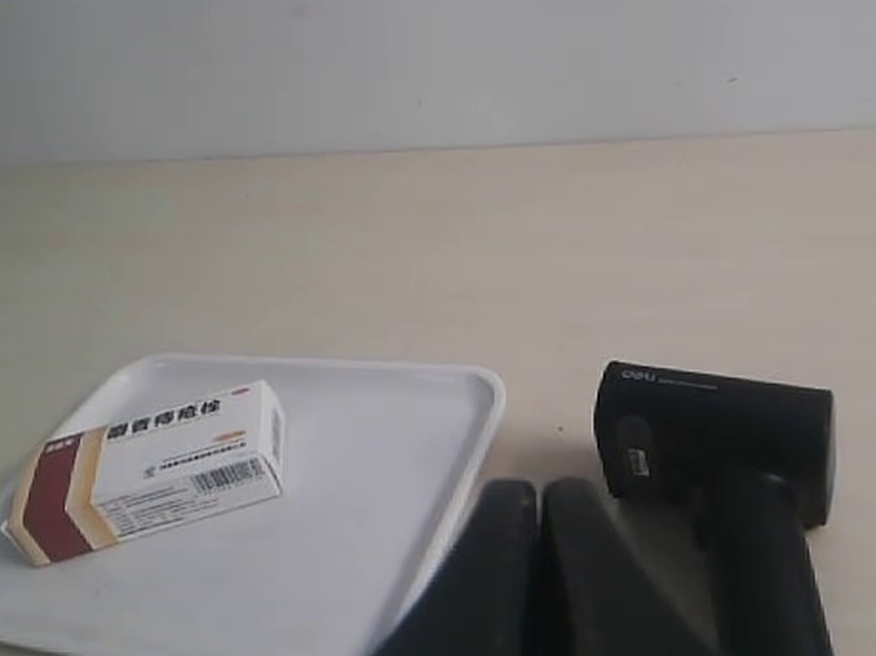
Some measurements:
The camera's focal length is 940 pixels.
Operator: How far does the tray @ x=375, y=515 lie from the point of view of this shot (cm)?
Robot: roughly 43 cm
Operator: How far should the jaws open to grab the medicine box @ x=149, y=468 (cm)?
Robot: roughly 6 cm
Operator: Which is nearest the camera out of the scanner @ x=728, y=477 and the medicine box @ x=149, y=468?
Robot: the scanner
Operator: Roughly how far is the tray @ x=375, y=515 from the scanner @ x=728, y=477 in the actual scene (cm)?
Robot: roughly 17 cm
